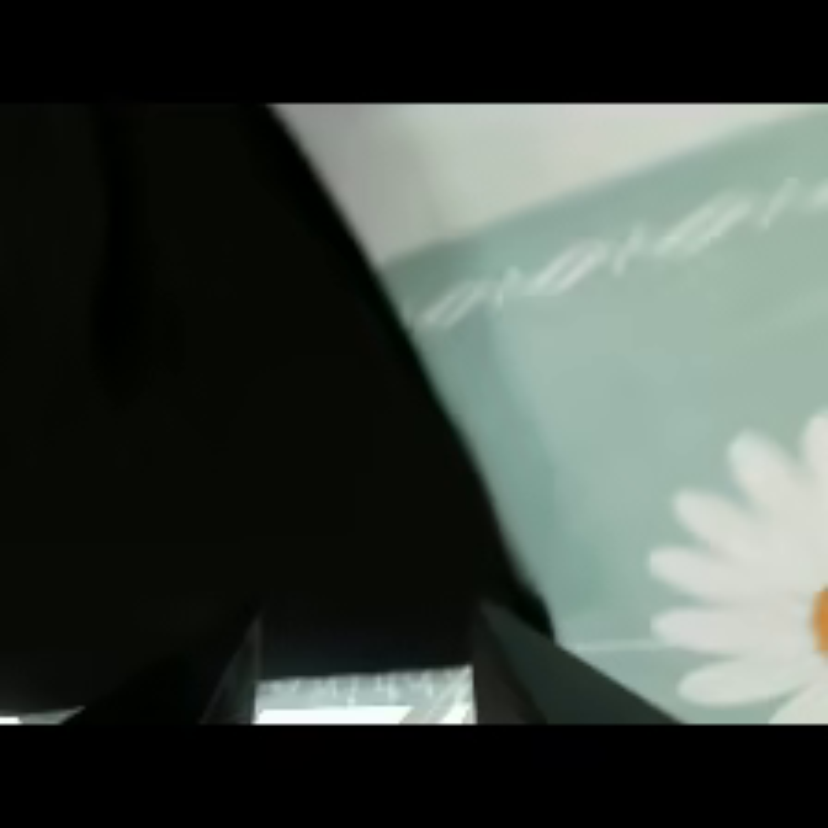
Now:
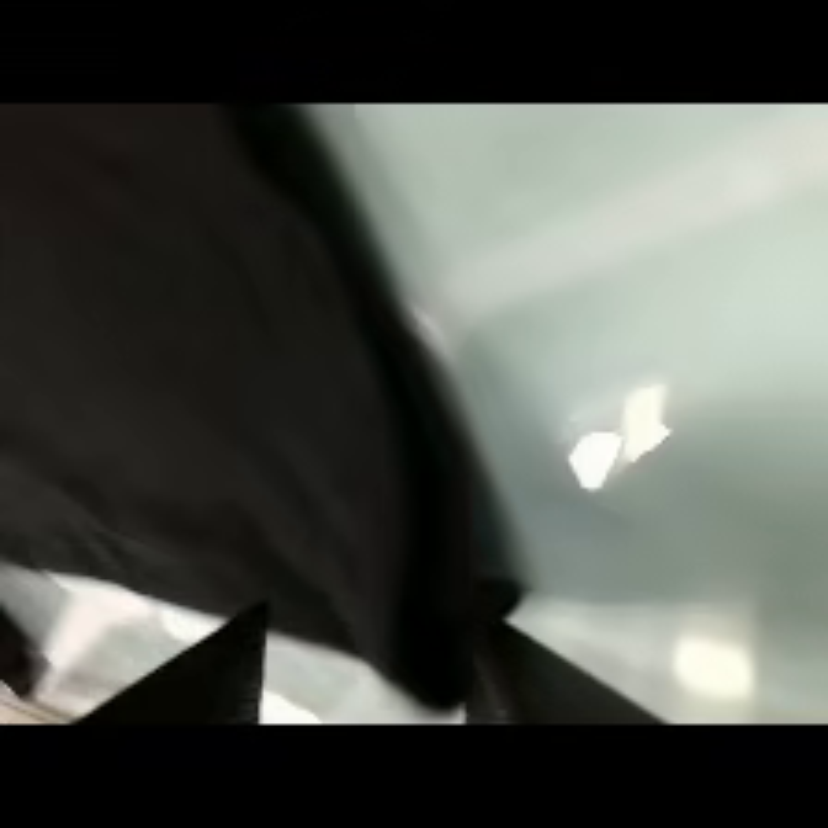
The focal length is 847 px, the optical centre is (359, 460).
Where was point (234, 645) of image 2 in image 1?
on the gripper
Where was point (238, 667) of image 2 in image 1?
on the gripper
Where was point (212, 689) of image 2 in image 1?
on the gripper
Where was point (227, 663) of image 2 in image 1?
on the gripper
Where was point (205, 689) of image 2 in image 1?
on the gripper
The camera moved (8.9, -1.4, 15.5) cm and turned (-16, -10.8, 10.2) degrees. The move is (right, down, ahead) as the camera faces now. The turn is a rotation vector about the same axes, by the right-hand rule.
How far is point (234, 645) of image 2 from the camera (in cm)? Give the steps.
Same point in image 1: it moves with the camera, so can't triangulate
Depth by eye: about 16.3 cm
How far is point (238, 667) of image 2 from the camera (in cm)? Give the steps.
Same point in image 1: it moves with the camera, so can't triangulate
Depth by eye: about 15.7 cm
